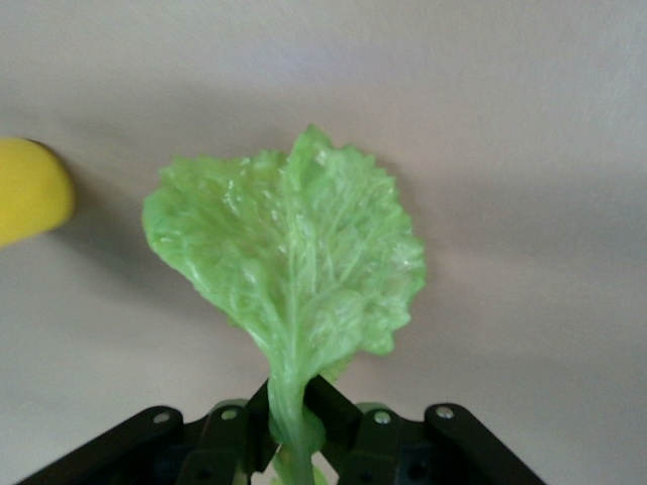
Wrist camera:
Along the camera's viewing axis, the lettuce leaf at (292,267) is 0.130 meters out.
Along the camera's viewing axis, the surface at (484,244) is 0.159 meters out.
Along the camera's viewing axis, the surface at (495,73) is 0.138 meters out.
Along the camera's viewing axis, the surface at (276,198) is 0.139 meters out.
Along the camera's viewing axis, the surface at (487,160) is 0.148 meters out.
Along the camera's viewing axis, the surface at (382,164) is 0.157 meters out.
